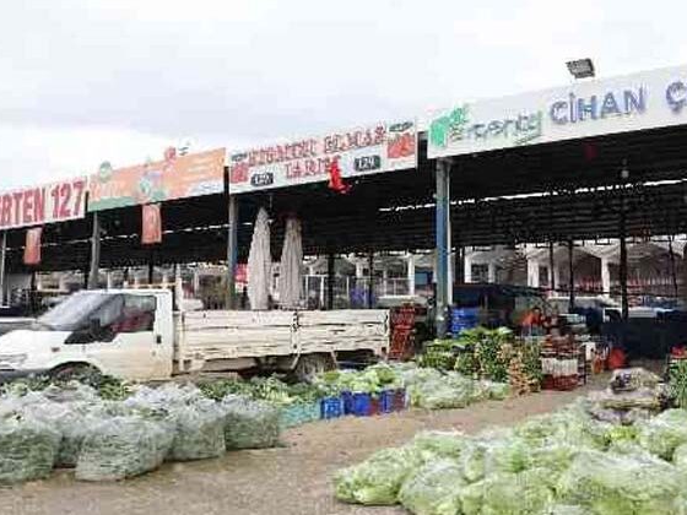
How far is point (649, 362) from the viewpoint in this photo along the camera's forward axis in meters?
21.1

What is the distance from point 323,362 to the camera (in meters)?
15.4

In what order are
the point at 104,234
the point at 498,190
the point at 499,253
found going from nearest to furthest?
the point at 498,190 < the point at 104,234 < the point at 499,253

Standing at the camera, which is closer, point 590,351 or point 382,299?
point 590,351

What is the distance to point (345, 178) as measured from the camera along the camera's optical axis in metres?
18.4

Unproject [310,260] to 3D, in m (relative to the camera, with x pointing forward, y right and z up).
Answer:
(50.91, -2.04, -0.19)

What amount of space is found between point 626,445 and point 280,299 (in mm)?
14008

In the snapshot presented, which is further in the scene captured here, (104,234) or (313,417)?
(104,234)

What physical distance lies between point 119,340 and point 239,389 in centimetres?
286

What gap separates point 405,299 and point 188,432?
25798 millimetres

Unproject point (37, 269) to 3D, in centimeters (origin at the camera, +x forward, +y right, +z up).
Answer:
(5363, -2001, -76)

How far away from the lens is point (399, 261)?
61.2 metres

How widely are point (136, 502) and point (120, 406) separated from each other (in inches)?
74.0

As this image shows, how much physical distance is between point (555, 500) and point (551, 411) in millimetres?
6737

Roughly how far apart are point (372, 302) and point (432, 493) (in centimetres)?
3512

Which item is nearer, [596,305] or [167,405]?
[167,405]

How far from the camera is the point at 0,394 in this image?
9.96 meters

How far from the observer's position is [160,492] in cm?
697

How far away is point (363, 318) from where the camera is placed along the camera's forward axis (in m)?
16.3

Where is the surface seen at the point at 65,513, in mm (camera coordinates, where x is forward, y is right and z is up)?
(6291, -2134, -1967)

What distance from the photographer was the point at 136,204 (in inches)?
883

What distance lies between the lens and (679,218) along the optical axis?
87.4 ft

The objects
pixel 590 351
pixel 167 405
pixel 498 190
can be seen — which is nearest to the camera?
pixel 167 405
